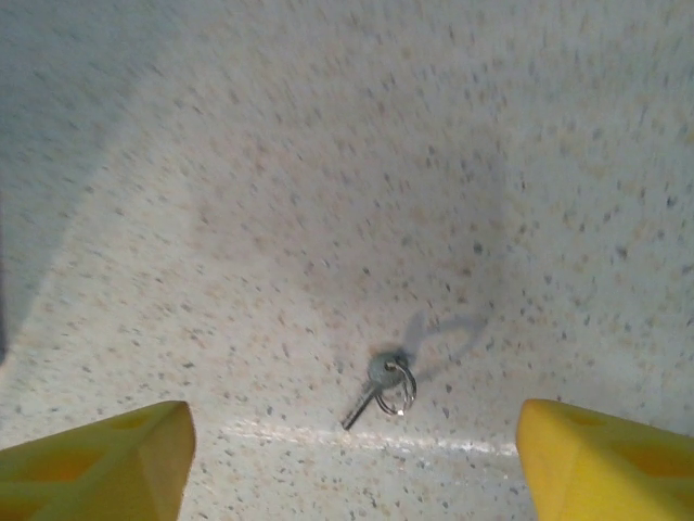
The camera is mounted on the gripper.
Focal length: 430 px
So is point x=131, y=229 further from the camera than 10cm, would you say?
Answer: Yes
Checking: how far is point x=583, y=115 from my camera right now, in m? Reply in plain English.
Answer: Point x=583, y=115 appears at a camera distance of 0.157m.
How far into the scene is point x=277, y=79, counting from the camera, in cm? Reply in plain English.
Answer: The z-distance from the camera to point x=277, y=79 is 19.5cm.
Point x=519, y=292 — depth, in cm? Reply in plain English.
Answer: The estimated depth of point x=519, y=292 from the camera is 16.5cm.
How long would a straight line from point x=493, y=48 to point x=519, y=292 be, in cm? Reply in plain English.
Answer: Going straight from point x=493, y=48 to point x=519, y=292 covers 9.7cm.
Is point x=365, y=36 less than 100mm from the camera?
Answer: No
